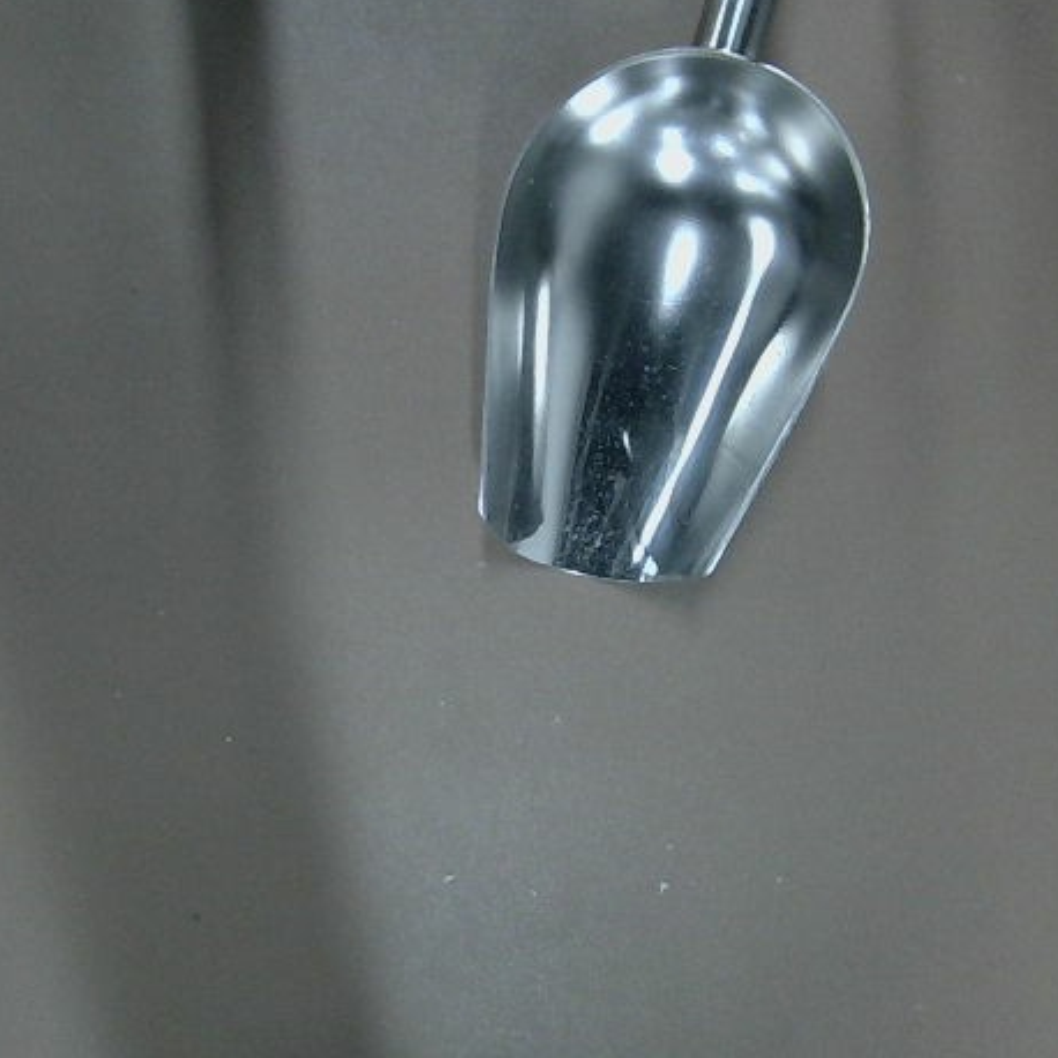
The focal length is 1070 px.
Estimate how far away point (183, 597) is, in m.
0.324
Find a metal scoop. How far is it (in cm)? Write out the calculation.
Position in the image: (668, 398)
Edges: (497, 231), (855, 291)
Size in pixels = √((855 − 497)² + (291 − 231)²) = 363 px
Actual size ≈ 10.0 cm
Depth = focal length × actual size ÷ size in pixels = 1070 × 10.0 ÷ 363 = 29.5 cm
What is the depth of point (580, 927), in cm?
33.5
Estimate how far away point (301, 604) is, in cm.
32.5
